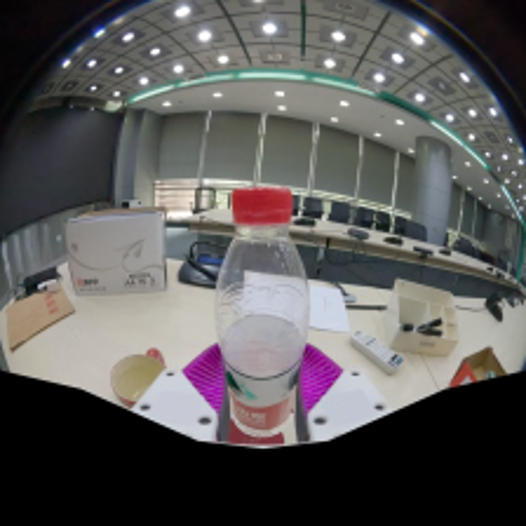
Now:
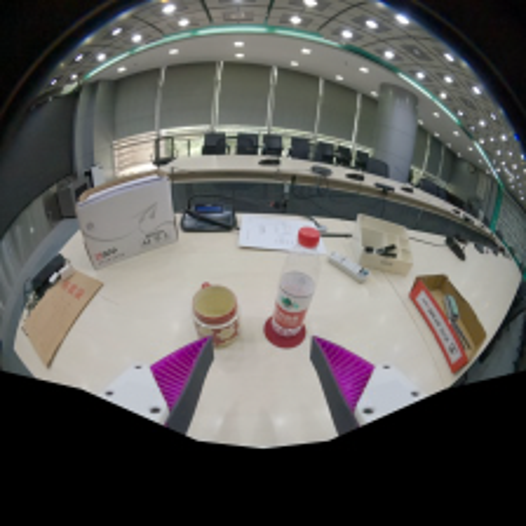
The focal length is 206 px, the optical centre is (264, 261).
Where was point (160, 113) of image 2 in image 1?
[204, 161]
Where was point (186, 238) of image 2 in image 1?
[177, 290]
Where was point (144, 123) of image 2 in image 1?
[188, 168]
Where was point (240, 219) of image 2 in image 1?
[248, 278]
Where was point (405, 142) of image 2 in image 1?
[441, 200]
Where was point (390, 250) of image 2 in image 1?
[435, 326]
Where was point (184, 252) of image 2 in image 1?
[167, 304]
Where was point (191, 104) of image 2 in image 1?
[234, 157]
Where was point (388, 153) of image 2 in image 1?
[426, 215]
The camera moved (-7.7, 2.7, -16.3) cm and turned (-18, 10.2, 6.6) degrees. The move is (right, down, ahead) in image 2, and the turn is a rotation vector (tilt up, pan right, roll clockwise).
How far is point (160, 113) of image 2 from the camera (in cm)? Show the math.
Same point in image 1: (204, 161)
Lens distortion: too large to triangulate
Estimated depth ≈ 332.8 cm
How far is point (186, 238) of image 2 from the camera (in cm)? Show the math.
Same point in image 1: (177, 290)
Lens distortion: too large to triangulate
Estimated depth ≈ 67.1 cm
